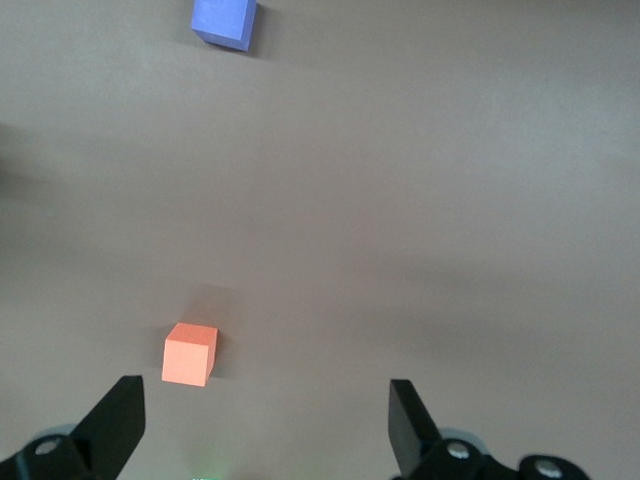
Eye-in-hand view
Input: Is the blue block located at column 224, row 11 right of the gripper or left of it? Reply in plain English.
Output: To grasp the blue block located at column 224, row 11, the jaws have to slide left.
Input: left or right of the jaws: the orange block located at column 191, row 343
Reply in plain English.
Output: Relative to the gripper, the orange block located at column 191, row 343 is on the left.
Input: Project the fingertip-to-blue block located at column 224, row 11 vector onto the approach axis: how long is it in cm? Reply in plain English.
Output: To be level with the blue block located at column 224, row 11, the gripper must still advance 35 centimeters.
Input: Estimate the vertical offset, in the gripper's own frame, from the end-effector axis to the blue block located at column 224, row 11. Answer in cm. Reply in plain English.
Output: In the tool frame, the vertical correction needed to align with the blue block located at column 224, row 11 is 28 centimeters up.
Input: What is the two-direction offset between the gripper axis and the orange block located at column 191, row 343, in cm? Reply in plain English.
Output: To center the orange block located at column 191, row 343 on the tool axis, the gripper moves 13 centimeters to the left and 13 centimeters down.
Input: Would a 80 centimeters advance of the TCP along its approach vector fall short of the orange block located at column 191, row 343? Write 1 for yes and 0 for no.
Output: 0
